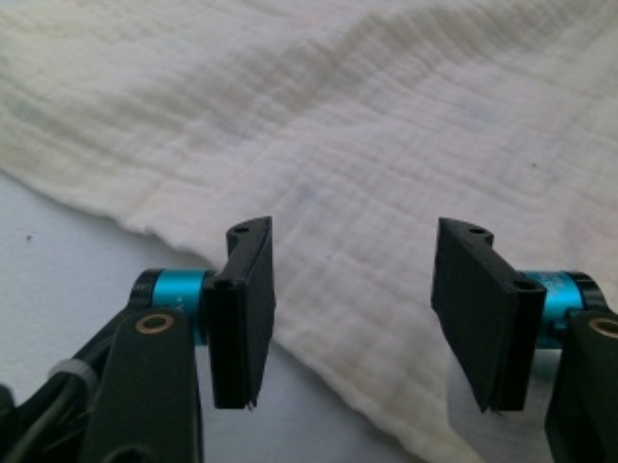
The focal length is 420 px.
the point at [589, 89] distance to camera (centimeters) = 18.5
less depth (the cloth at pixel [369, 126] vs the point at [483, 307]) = point at [483, 307]
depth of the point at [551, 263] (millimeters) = 133
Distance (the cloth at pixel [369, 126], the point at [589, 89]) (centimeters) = 10.5
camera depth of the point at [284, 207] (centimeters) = 14.8
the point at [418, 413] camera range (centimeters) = 11.2
